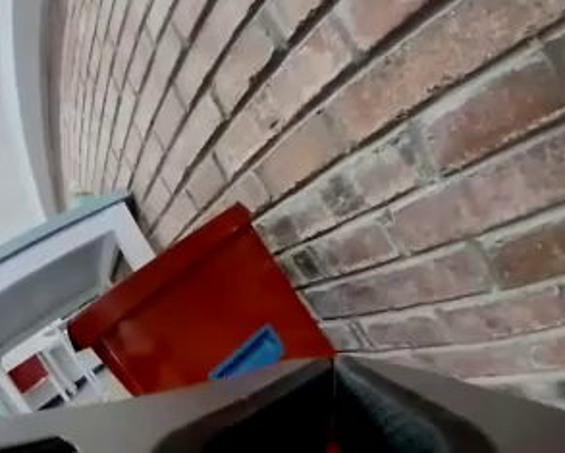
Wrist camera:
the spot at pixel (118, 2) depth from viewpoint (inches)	16.3
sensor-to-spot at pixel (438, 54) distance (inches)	6.7
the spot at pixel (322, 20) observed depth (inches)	8.5
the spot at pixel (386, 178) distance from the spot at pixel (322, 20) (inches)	5.9
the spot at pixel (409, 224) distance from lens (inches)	9.8
